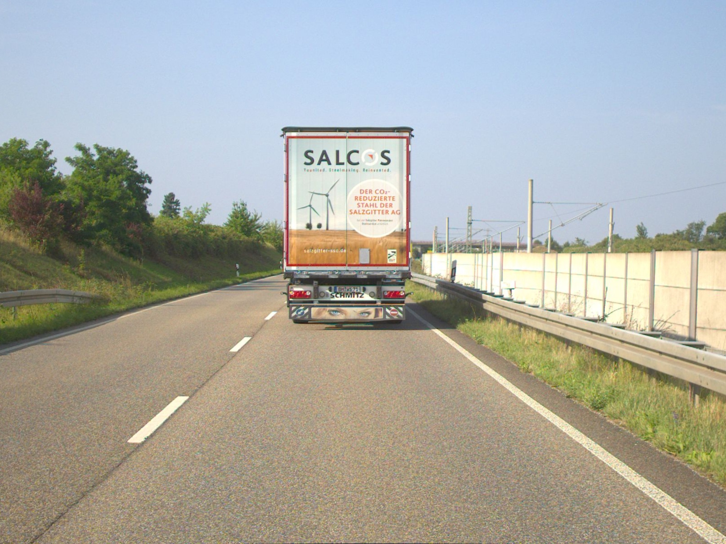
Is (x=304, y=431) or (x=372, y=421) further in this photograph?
(x=372, y=421)

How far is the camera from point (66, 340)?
1083 inches

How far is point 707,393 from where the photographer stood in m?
14.3

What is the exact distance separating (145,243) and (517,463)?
69.4 metres

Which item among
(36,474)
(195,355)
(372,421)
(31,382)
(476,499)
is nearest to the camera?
(476,499)

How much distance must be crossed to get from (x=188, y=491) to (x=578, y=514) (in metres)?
2.53

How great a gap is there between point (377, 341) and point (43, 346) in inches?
228

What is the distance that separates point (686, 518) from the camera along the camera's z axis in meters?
9.01

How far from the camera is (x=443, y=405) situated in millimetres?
15902

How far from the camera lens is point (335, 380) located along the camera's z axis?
19022 mm

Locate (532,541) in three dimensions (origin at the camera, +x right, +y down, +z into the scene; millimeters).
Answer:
(919, 1450, 8409)

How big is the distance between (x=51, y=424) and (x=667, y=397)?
5.79m

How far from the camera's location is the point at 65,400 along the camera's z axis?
53.7 ft

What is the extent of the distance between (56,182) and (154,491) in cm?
5536

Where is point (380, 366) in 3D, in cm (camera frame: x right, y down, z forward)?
(24, 129, 2128)

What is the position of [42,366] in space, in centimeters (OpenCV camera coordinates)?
(-439, 128, 2129)

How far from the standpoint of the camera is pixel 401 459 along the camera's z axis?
11.7 m

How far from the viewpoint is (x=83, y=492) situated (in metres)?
9.96

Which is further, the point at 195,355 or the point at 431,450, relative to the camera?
the point at 195,355

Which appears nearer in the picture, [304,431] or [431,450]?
[431,450]

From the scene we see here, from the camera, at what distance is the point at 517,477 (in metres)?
10.8

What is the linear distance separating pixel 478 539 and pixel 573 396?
8666mm

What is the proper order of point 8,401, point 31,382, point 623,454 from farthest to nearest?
1. point 31,382
2. point 8,401
3. point 623,454
